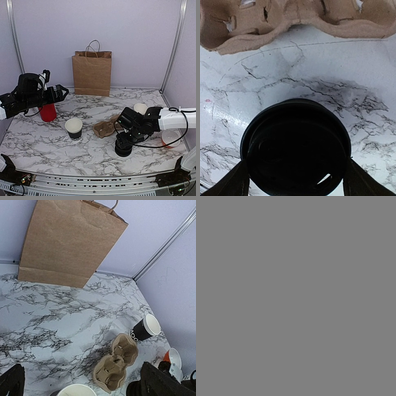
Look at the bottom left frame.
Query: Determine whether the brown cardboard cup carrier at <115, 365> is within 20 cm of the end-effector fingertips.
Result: nope
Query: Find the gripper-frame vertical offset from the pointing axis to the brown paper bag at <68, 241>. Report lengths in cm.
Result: 8.8 cm up
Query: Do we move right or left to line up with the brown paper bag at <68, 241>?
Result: left
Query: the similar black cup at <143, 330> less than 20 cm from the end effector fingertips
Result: nope
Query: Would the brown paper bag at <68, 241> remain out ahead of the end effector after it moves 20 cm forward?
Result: yep
